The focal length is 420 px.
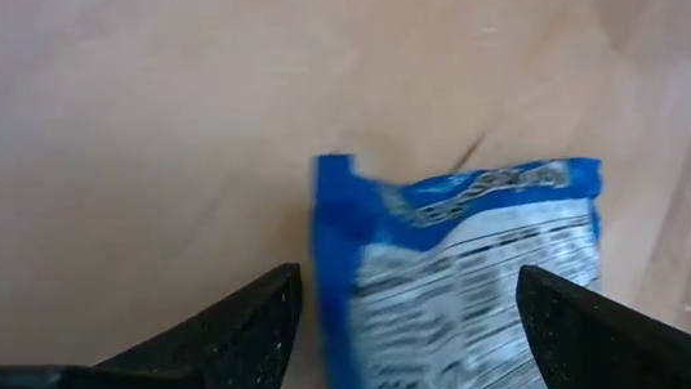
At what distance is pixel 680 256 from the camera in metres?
0.245

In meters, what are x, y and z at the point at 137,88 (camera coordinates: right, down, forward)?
(-0.047, -0.024, 0.096)

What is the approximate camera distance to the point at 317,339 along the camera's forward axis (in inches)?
4.63

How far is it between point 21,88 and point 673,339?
126mm

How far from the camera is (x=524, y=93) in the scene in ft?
0.550

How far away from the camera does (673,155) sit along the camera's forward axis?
0.242 metres

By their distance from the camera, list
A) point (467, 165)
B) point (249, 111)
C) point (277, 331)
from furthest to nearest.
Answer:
point (467, 165), point (249, 111), point (277, 331)

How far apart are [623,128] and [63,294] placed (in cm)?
24.3

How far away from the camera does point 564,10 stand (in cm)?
18.3

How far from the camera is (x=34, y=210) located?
0.086m

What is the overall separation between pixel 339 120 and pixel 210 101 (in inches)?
1.43

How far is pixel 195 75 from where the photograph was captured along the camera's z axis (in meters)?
0.103

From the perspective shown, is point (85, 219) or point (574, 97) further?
point (574, 97)

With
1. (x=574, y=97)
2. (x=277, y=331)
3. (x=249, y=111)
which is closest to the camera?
(x=277, y=331)

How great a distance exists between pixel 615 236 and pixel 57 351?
230 mm

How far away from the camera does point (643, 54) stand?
22.3 cm

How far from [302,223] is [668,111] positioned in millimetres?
246

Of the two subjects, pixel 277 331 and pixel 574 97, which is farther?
pixel 574 97

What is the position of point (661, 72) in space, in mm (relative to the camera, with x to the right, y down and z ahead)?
(186, -72, 235)

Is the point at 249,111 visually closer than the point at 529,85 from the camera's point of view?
Yes

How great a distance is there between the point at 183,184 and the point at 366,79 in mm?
62

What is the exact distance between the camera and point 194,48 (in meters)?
0.103

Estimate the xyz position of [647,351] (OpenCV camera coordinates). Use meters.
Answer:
(0.046, 0.024, 0.060)
